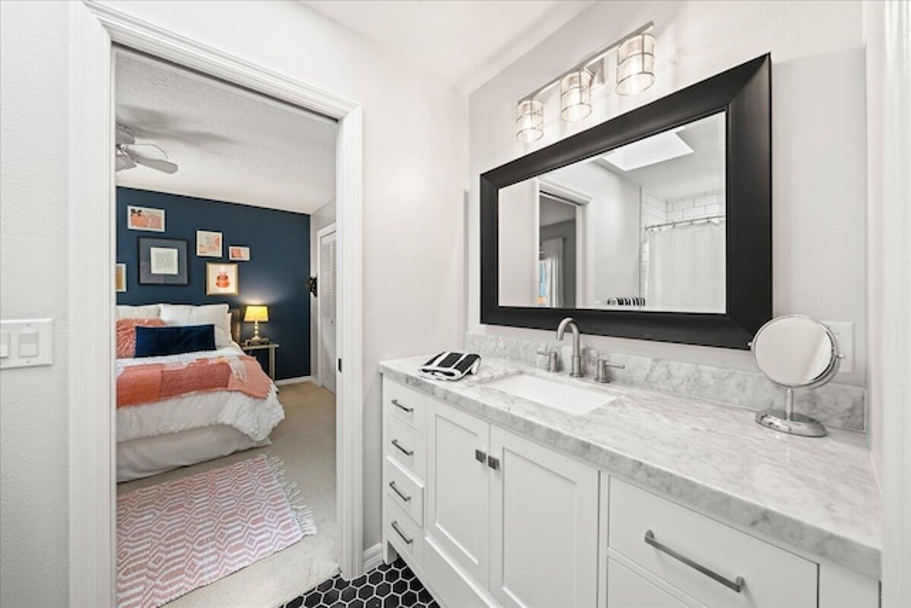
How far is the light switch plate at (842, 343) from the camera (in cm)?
87.0
